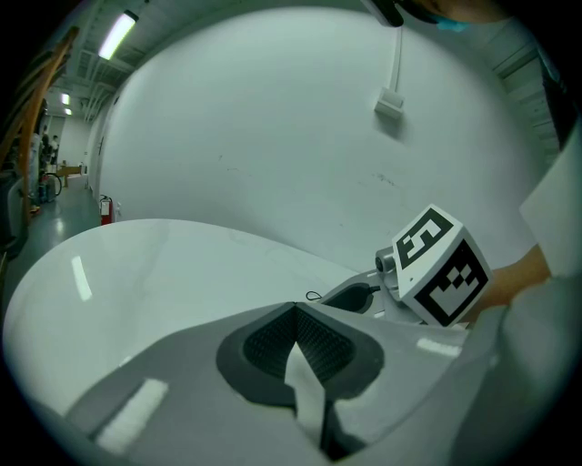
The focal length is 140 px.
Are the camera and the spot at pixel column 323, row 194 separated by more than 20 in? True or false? False
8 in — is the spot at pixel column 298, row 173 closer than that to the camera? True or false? False
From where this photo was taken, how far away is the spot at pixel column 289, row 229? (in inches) 17.7 in
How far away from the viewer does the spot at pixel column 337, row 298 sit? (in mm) 164 mm
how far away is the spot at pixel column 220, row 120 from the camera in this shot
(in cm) 41.7 cm
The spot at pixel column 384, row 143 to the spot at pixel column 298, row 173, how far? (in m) 0.292 m
